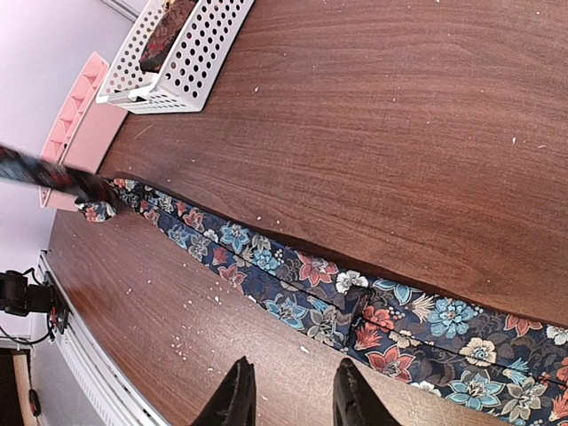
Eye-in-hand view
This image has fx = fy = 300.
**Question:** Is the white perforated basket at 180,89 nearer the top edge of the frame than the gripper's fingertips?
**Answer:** yes

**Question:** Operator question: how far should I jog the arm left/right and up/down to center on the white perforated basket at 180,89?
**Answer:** 13.1 centimetres to the left and 9.1 centimetres up

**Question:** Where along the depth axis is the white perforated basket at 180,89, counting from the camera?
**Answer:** 32.3 centimetres

